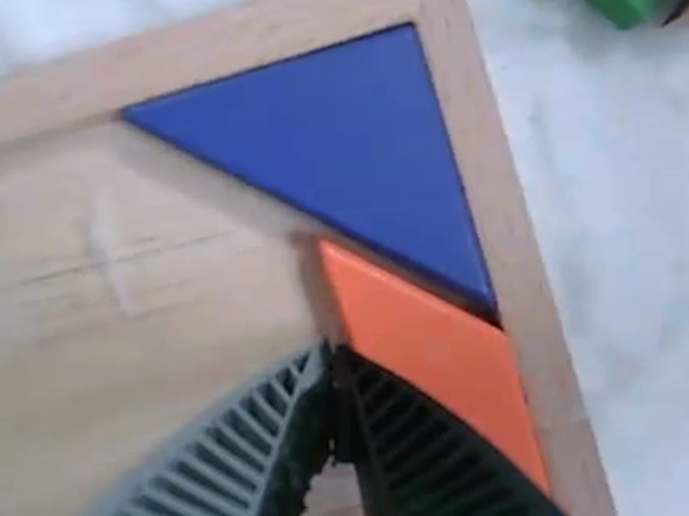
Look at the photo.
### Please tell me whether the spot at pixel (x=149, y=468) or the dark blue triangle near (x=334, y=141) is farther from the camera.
The dark blue triangle near (x=334, y=141).

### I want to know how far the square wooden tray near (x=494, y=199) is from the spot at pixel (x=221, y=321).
50 millimeters.

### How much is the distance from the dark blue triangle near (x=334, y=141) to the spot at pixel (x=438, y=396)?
46 millimeters.

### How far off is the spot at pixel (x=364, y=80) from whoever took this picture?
116 millimeters.

